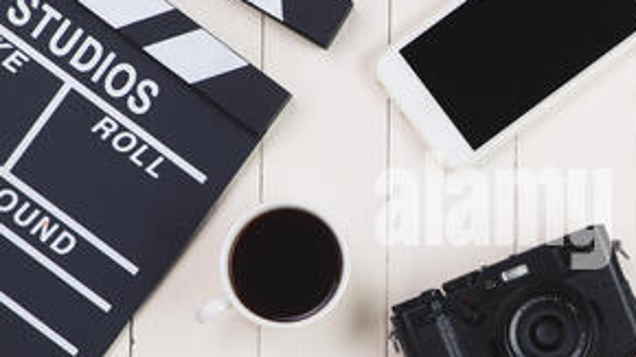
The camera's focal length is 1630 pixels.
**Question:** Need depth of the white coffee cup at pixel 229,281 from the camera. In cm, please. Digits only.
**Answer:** 77.8

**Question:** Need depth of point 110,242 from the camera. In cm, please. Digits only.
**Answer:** 81.8

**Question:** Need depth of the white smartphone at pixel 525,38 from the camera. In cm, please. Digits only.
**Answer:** 82.5

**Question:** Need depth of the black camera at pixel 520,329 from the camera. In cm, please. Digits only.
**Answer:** 80.1

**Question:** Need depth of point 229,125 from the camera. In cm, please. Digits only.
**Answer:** 82.4

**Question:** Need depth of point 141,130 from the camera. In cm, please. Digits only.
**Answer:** 82.2

